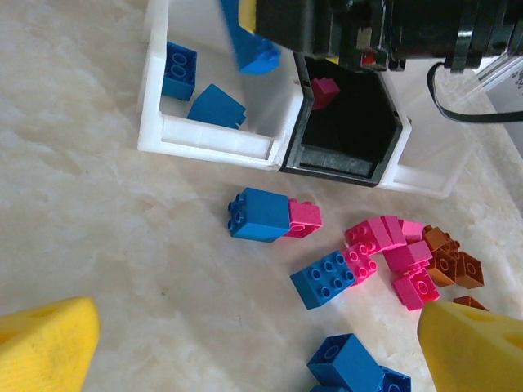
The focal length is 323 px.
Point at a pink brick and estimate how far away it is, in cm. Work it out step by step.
Pixel: (323, 90)
Endpoints: (326, 78), (326, 105)
Size in the image = 105 - 78 = 27 px
True size: about 3.1 cm
Depth = focal length * true size / size in the image = 323 * 3.1 / 27 = 37.1 cm
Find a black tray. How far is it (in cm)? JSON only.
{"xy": [342, 167], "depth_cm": 31.6}
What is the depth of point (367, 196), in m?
0.371
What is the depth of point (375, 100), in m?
0.342
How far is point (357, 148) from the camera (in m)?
0.358
